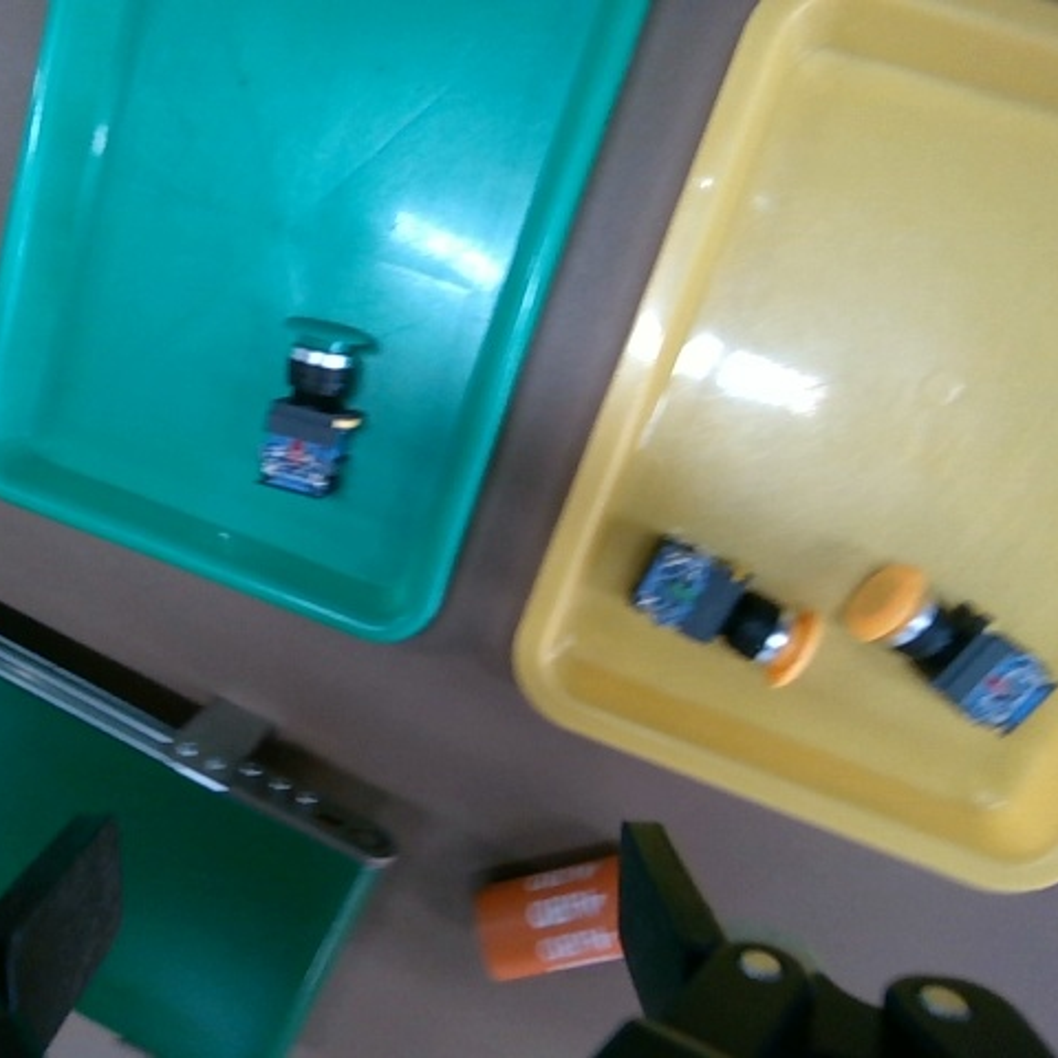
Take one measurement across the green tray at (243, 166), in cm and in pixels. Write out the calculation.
True size ≈ 24.7 cm
Edges: (26, 152), (530, 327)
Size in the image = √((530 − 26)² + (327 − 152)²) = 534 px
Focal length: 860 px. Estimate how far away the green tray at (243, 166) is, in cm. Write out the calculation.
Distance from the camera = focal length × true size ÷ size in the image = 860 × 24.7 ÷ 534 = 39.8 cm
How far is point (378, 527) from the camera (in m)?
0.419
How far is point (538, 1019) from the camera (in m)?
0.455
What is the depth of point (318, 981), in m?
0.401
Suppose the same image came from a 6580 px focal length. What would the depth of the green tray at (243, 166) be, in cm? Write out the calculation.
Distance from the camera = focal length × true size ÷ size in the image = 6580 × 24.7 ÷ 534 = 304.4 cm
